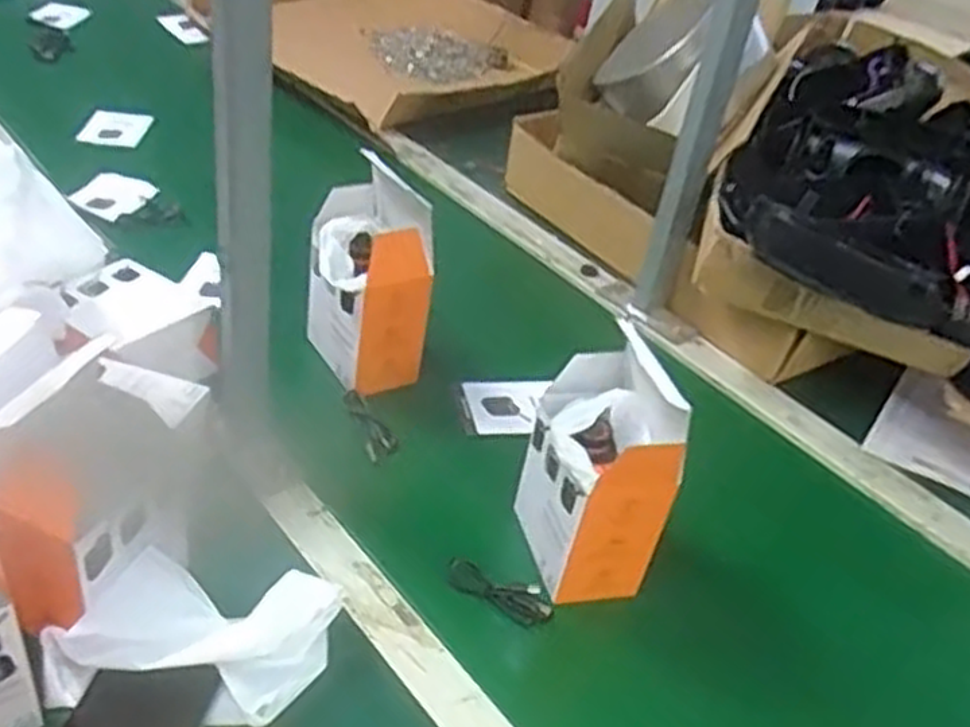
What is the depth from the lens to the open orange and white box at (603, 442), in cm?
64.3
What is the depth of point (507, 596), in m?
0.652
